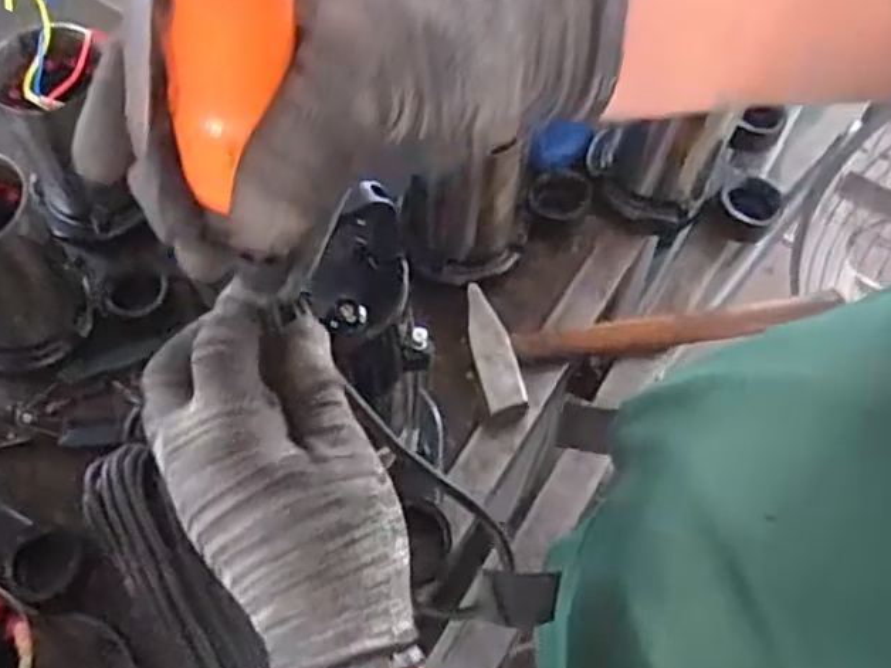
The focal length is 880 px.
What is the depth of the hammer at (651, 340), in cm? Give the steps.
Edge pixels: (467, 298), (843, 303)
True size across the view ≈ 31.5 cm
Size in pixels = √((843 - 467)² + (303 - 298)²) = 376 px
Distance from the camera = focal length × true size / size in pixels = 880 × 31.5 / 376 = 73.7 cm
